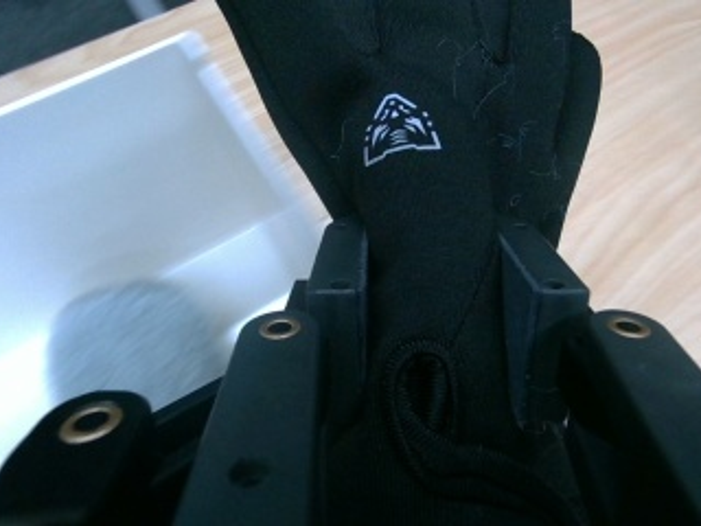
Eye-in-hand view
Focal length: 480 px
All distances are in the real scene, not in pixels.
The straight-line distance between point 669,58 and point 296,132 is 39.9 centimeters.
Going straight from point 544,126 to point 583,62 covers 2.5 centimeters.
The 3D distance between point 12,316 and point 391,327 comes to 27.9 centimeters.
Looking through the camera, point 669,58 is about 37.8 centimeters away.
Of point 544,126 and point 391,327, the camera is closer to point 391,327.
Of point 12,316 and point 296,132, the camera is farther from point 12,316.
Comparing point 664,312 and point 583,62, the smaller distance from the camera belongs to point 583,62.
